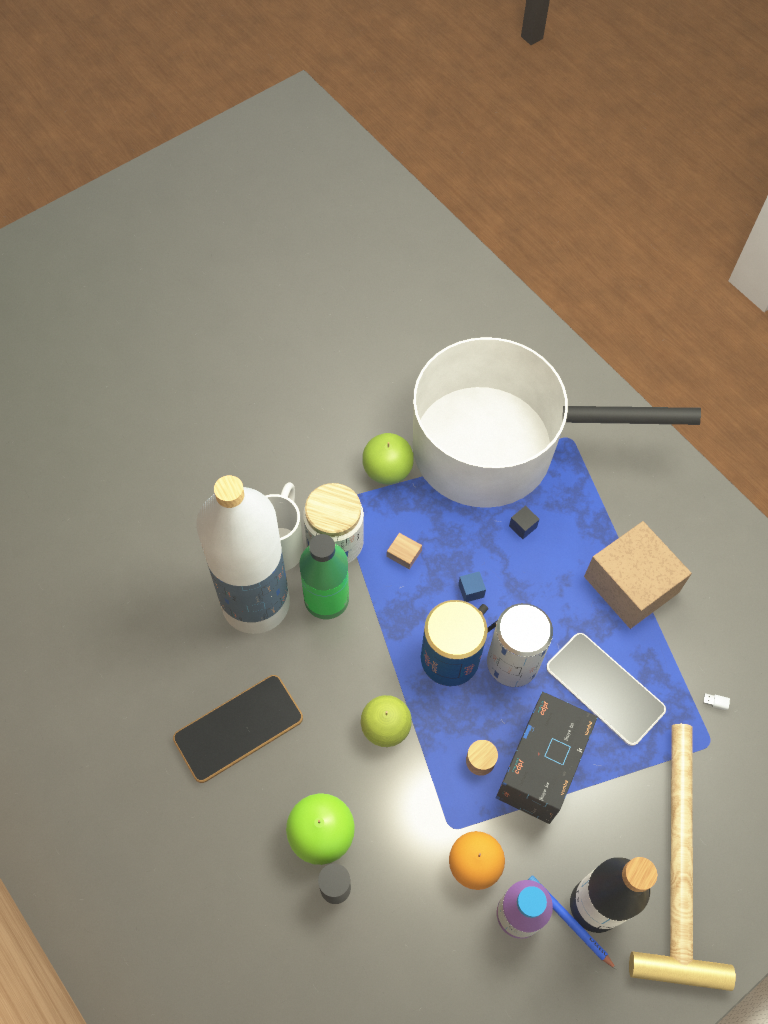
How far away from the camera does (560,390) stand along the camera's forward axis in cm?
143.5

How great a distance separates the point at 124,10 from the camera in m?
2.842

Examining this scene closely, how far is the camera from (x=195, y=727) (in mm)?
1325

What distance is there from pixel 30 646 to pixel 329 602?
38.4 cm

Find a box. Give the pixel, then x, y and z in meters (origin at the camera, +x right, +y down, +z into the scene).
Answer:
[636,574], at (0.315, 0.078, 1.362)

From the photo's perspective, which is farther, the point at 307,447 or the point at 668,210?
the point at 668,210

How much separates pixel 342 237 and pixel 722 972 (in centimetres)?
113.5

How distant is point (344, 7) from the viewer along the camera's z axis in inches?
112.56

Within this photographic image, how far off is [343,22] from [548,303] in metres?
1.016

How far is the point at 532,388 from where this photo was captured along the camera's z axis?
1509mm

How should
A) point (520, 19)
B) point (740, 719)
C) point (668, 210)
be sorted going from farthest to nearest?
point (520, 19)
point (668, 210)
point (740, 719)

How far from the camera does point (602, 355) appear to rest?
2371 millimetres

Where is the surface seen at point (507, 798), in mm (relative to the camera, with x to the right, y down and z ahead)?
(144, 334, 1274)

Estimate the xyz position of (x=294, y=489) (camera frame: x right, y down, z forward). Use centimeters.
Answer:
(-11.7, -2.9, 142.2)

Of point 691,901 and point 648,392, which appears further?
point 648,392

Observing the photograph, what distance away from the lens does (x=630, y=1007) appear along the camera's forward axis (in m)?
1.199

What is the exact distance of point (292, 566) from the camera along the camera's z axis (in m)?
1.427

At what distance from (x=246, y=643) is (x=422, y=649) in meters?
0.227

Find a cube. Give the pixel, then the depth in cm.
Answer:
(524, 522), 143.5 cm
